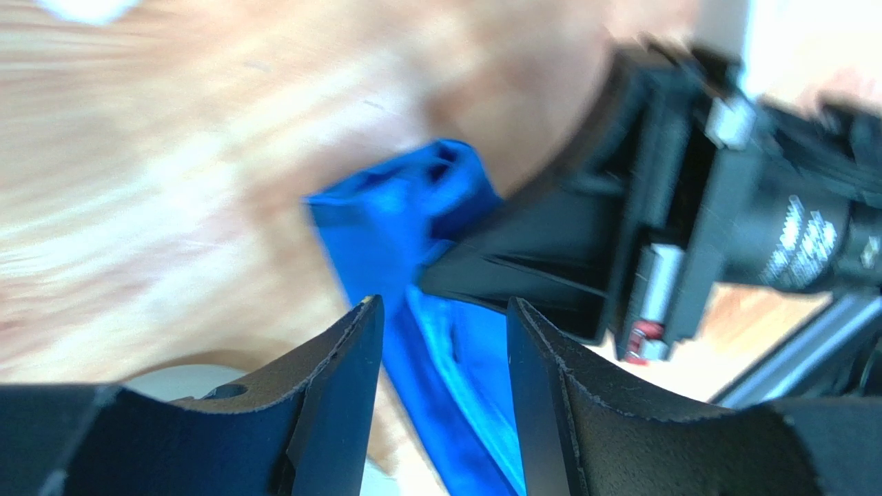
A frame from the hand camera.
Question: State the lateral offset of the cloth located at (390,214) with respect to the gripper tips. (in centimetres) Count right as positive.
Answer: -2.2

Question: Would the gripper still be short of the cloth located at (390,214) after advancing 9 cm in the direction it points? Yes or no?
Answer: no

